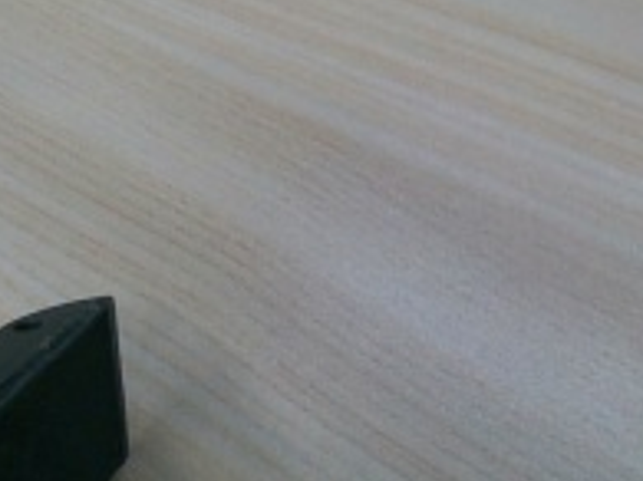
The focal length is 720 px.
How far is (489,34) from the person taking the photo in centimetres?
13.1

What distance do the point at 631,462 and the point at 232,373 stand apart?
57mm

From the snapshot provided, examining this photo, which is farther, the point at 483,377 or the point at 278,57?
the point at 278,57

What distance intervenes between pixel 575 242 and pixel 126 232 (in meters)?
0.070

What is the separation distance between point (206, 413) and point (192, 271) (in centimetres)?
2.2

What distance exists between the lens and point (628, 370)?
9.8cm

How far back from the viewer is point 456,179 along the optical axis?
0.115 metres

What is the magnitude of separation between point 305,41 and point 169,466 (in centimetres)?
7.7

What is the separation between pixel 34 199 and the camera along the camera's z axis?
0.121m

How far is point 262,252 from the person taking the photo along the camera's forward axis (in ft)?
0.368

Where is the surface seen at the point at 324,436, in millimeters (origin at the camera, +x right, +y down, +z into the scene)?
(1, 27, 98)

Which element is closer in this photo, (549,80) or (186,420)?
(186,420)

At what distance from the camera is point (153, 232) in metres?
0.116

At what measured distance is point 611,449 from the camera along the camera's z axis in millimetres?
93

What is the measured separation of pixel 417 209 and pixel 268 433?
0.135 feet

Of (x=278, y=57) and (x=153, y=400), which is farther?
(x=278, y=57)

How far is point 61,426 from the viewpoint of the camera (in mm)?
71

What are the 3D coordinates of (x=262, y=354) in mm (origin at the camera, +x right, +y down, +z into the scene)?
(-8, 17, 105)

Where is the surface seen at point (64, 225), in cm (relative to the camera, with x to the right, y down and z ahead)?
(-4.0, -0.2, 11.8)

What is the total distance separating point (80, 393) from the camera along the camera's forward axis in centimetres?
7.4

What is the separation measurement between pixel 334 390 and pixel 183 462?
0.023 metres
